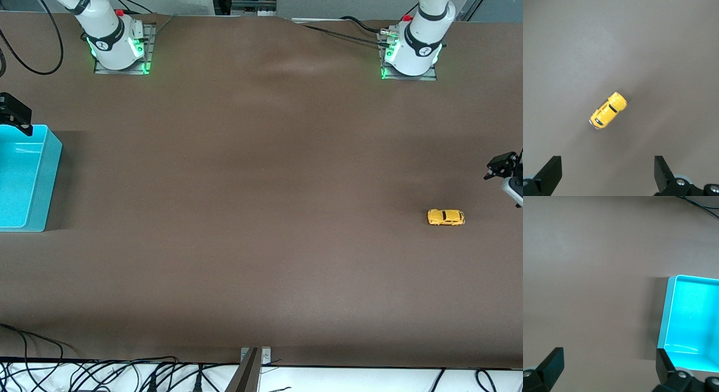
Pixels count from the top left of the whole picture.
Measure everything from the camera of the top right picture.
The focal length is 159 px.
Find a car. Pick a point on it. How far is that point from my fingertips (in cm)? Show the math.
Where the fingertips would meet: pixel (608, 159), depth ≈ 16.4 cm
Car: pixel (608, 110), depth ≈ 39.9 cm
Ahead = object depth - fingertip depth = 39.9 - 16.4 = 23.5 cm
Right of the fingertips ≈ -1.5 cm
Down from the fingertips ≈ -3.4 cm
Straight-line distance = √(ahead² + right² + down²) = √(23.5² + (-1.5)² + (-3.4)²) = 23.8 cm
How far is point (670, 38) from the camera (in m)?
0.411
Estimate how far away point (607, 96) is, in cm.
42.5
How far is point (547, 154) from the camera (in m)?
0.437
